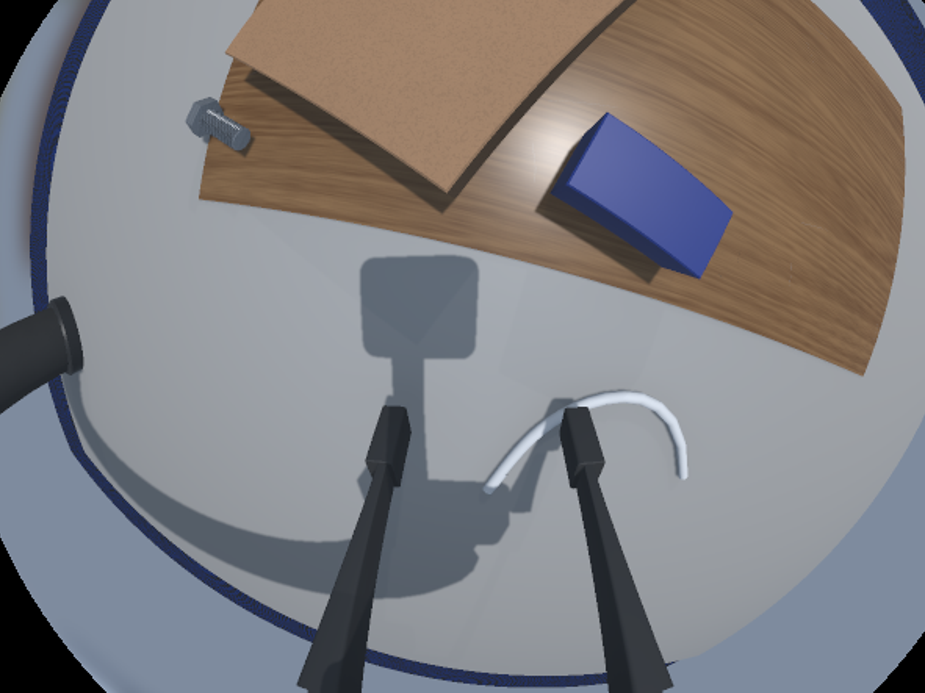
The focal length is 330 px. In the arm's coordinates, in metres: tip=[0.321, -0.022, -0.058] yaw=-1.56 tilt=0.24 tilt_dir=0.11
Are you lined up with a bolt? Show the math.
Bolt: pixel (216, 124)
Spot straight below the gripper: (486, 405)
Error right in the image ≈ -0.130 m
Error up in the image ≈ 0.143 m
Image right, in the arm's axes = (cos(yaw), sin(yaw)) = (cos(-1.56), sin(-1.56)) = (0.011, -1.000)
Image up, in the arm's axes = (-sin(yaw), cos(yaw)) = (1.000, 0.011)
Move = error right × image right + error up × image up = -0.130 × (0.011, -1.000) + 0.143 × (1.000, 0.011) = (0.142, 0.132) m
New position = tip + move = (0.321, -0.022) + (0.142, 0.132) = (0.463, 0.110) m
Length of the move = √(0.142² + 0.132²) = 0.194 m
Lined up (within 0.02 m)? 0.194 ≥ 0.02, so no
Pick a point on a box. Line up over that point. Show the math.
Box: pixel (442, 35)
Spot straight below the gripper: (486, 405)
Error right in the image ≈ -0.016 m
Error up in the image ≈ 0.154 m
Image right, in the arm's axes = (cos(yaw), sin(yaw)) = (cos(-1.56), sin(-1.56)) = (0.011, -1.000)
Image up, in the arm's axes = (-sin(yaw), cos(yaw)) = (1.000, 0.011)
Move = error right × image right + error up × image up = -0.016 × (0.011, -1.000) + 0.154 × (1.000, 0.011) = (0.154, 0.018) m
New position = tip + move = (0.321, -0.022) + (0.154, 0.018) = (0.475, -0.004) m
Length of the move = √(0.154² + 0.018²) = 0.155 m
Lined up already (within 0.02 m)? 0.155 ≥ 0.02, so no
